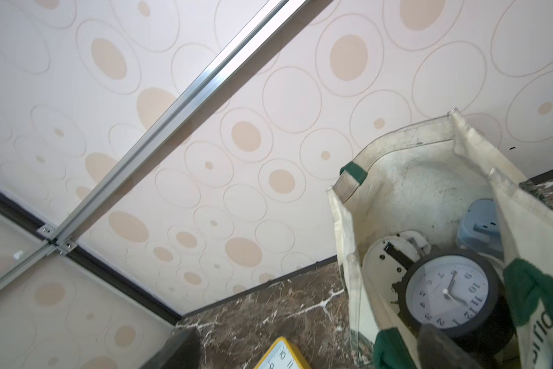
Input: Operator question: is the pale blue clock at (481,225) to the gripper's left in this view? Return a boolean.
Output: false
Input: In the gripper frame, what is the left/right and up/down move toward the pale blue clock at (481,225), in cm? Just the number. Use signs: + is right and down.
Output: [23.7, 8.3]
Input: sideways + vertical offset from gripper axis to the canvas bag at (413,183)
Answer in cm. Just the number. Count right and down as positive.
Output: [18.5, 7.2]
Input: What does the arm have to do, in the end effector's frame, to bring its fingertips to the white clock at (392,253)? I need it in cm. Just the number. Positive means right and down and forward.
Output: [12.3, 13.2, 22.4]
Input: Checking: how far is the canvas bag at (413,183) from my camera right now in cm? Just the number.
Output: 42.3
